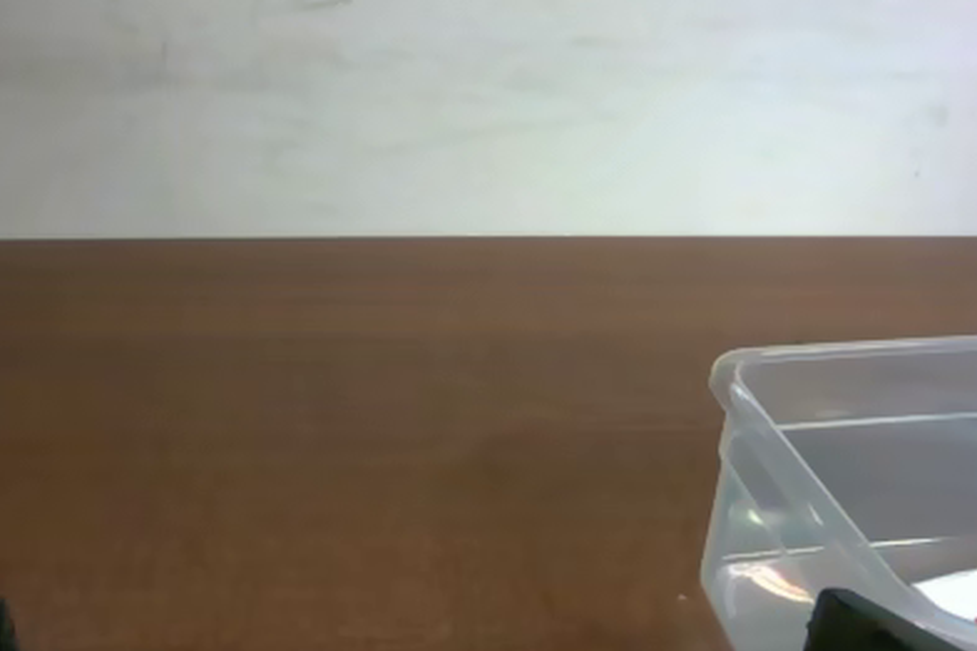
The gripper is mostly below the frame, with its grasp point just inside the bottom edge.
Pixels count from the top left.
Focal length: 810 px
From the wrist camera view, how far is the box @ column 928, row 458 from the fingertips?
about 34 cm
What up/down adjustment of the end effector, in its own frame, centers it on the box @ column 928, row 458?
12 cm down
